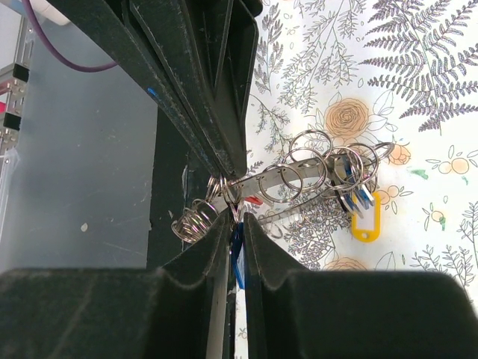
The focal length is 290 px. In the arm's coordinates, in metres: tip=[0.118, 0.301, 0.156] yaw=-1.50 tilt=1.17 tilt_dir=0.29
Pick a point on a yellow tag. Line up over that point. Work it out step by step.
Yellow tag: at (367, 235)
Spot straight below the gripper: (236, 220)
Error right in the picture ≈ 0.050 m
Error up in the picture ≈ -0.001 m
Picture right, in the arm's axes = (cos(yaw), sin(yaw)) = (cos(-1.50), sin(-1.50)) = (0.071, -0.997)
Picture up, in the arm's axes = (-sin(yaw), cos(yaw)) = (0.997, 0.071)
Move = error right * picture right + error up * picture up = 0.050 * (0.071, -0.997) + (-0.001) * (0.997, 0.071) = (0.003, -0.050) m
New position = tip + move = (0.118, 0.301) + (0.003, -0.050) = (0.121, 0.251) m
Length of the move = sqrt(0.003^2 + (-0.050)^2) = 0.050 m
Lined up already (within 0.02 m)? 0.050 >= 0.02, so no
